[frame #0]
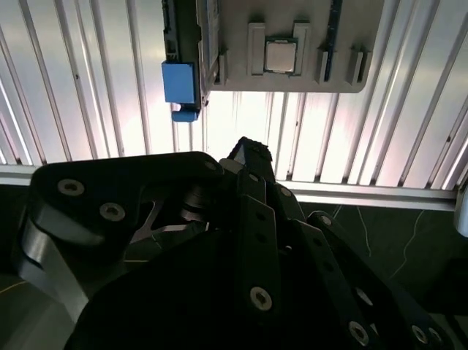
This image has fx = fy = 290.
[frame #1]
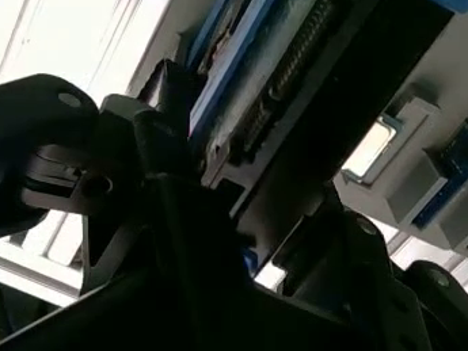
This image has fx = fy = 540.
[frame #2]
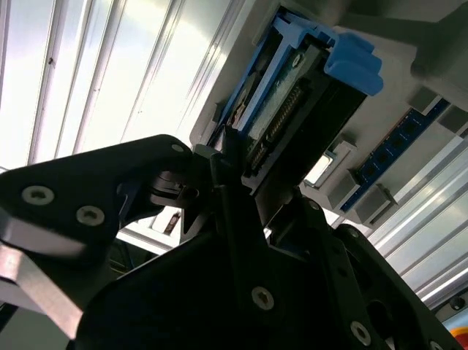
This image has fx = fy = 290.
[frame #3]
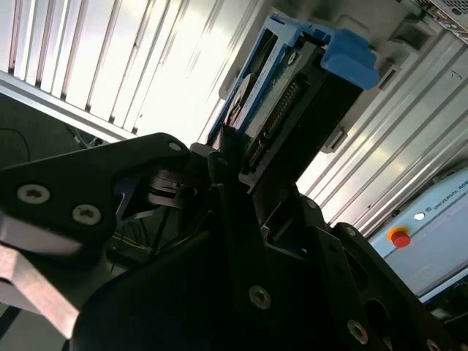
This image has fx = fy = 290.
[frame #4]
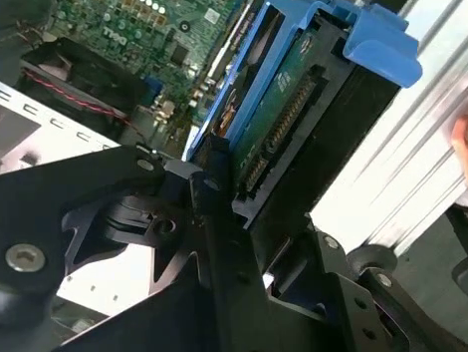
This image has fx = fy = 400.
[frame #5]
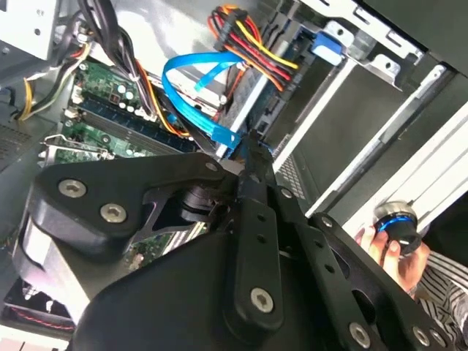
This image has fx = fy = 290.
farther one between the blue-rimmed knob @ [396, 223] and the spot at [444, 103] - the blue-rimmed knob @ [396, 223]
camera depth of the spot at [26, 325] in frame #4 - 6.4cm
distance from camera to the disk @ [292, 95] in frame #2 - 10.3cm
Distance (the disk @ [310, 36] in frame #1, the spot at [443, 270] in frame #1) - 6.1cm
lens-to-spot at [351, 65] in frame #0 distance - 31.7cm
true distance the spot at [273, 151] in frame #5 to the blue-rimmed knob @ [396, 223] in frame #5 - 30.3cm
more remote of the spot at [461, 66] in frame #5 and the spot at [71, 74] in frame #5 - the spot at [71, 74] in frame #5
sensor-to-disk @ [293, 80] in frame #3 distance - 10.9cm
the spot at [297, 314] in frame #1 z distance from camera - 8.8cm
